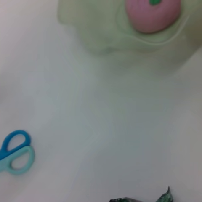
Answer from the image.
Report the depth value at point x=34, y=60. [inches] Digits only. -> 14.7
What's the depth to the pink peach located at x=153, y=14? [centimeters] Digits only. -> 29.3
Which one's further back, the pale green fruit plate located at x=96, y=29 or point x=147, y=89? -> pale green fruit plate located at x=96, y=29
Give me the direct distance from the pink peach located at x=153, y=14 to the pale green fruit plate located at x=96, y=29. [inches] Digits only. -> 3.2
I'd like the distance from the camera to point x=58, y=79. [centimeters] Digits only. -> 33.7
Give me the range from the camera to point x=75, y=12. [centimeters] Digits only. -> 32.6
